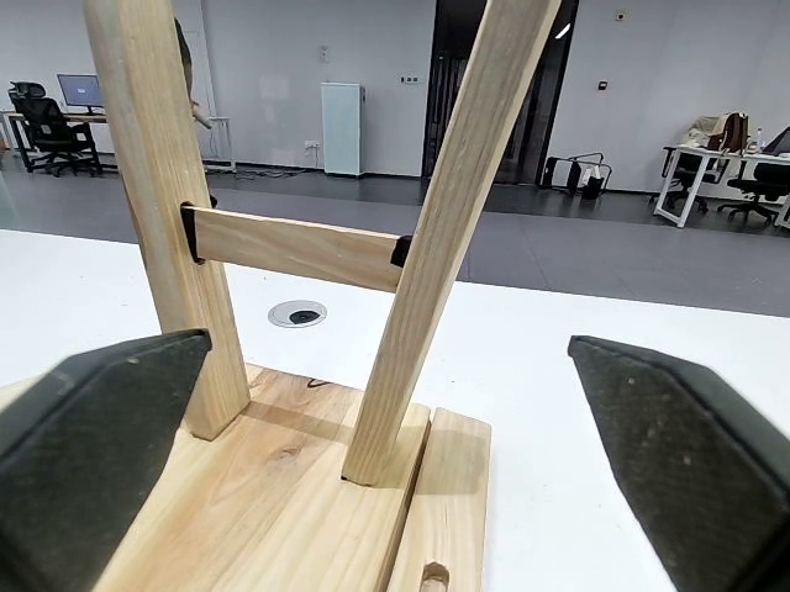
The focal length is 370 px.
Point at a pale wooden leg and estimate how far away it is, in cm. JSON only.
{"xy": [514, 27], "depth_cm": 10.9}
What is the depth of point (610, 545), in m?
0.19
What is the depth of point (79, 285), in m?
0.41
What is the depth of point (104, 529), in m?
0.06
